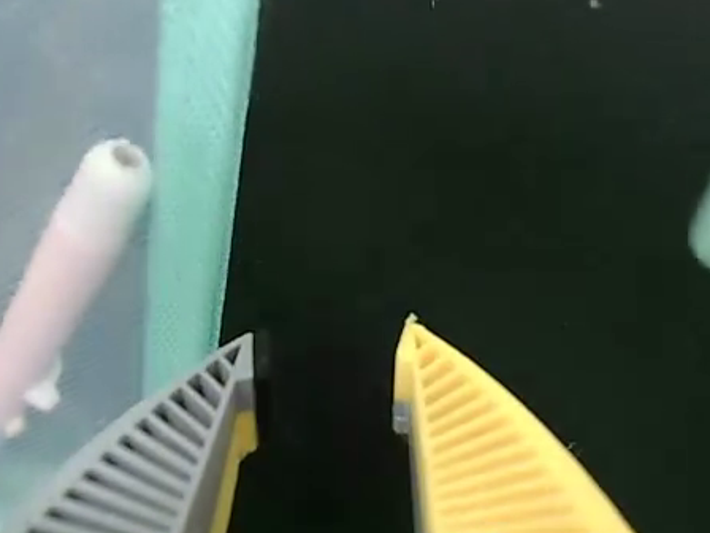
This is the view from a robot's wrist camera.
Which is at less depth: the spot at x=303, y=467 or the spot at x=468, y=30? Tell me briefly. The spot at x=303, y=467 is closer.
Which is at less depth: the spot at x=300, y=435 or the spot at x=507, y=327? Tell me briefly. The spot at x=300, y=435 is closer.
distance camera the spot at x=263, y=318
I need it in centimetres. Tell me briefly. 26.6 cm, roughly.
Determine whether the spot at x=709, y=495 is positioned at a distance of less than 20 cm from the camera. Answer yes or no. no
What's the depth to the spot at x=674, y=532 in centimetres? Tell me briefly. 25.8 cm or so.
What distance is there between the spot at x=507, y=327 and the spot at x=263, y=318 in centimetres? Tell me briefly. Looks like 9.8 cm.
